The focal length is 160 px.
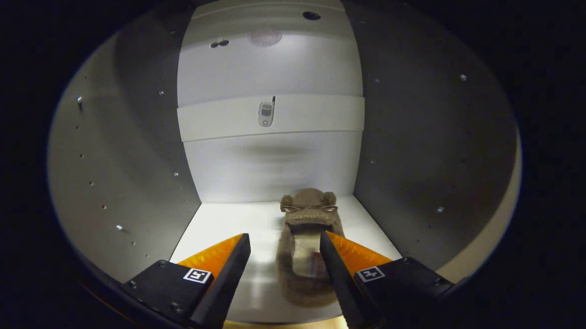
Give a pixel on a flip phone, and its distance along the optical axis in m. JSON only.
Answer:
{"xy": [266, 113], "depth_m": 0.261}

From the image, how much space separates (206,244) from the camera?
204mm

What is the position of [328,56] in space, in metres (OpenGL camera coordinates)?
(0.065, 0.223, -0.227)

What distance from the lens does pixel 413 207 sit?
0.167 metres

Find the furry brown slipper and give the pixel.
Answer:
[303,250]

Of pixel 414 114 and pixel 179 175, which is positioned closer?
pixel 414 114

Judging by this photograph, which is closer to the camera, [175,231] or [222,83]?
[175,231]

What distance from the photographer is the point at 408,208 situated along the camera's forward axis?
0.575 ft

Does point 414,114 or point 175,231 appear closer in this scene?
point 414,114

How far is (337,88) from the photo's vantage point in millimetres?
255

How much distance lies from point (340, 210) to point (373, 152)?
5.42 inches

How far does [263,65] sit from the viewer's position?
22.6cm

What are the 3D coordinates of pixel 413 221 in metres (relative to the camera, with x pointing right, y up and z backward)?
(0.161, -0.085, -0.161)

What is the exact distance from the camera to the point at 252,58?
21.7 cm

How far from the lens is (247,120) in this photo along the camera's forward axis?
263mm

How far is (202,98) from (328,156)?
0.264 metres

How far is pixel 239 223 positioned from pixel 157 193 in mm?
155

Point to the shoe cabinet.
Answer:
[113, 146]

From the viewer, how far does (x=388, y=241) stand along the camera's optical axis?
200 mm

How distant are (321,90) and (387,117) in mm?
122
